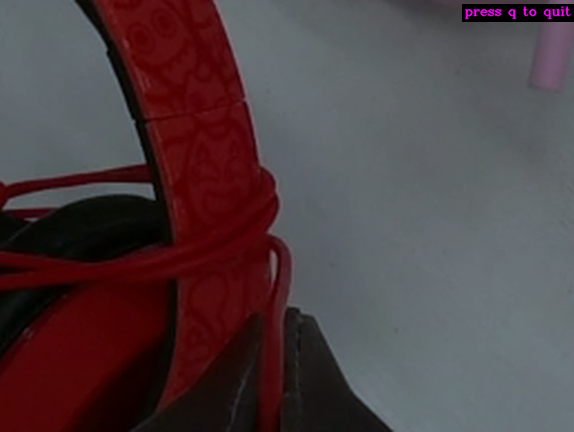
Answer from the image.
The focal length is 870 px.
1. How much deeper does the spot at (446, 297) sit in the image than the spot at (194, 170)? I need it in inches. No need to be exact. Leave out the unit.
7
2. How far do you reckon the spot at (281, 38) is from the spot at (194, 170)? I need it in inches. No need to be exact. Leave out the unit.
9
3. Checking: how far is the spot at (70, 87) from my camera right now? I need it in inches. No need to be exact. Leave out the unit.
16
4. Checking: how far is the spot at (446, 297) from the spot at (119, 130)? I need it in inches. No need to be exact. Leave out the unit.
7
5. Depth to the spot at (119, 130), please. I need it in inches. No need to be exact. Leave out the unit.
16
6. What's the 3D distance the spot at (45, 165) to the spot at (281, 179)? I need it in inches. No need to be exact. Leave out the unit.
5
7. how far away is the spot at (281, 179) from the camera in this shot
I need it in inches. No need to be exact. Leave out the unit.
15
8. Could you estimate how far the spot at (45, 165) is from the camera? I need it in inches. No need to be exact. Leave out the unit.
16
